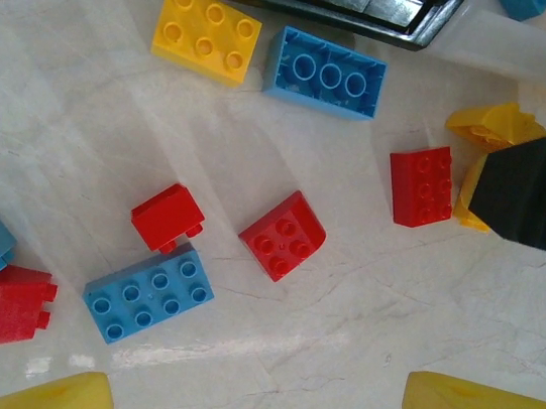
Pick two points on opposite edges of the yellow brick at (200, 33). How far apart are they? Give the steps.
Actual size ≈ 4.8 cm
Edges: (159, 17), (253, 54)
Size in the image = √((253 − 159)² + (54 − 17)²) = 101 px
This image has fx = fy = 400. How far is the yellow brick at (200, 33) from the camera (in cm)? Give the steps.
Depth = focal length × actual size ÷ size in the image = 400 × 4.8 ÷ 101 = 19.0 cm
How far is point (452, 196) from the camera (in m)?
0.282
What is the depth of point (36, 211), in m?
0.205
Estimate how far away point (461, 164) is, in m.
0.279
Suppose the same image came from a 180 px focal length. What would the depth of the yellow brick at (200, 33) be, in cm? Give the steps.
Depth = focal length × actual size ÷ size in the image = 180 × 4.8 ÷ 101 = 8.6 cm
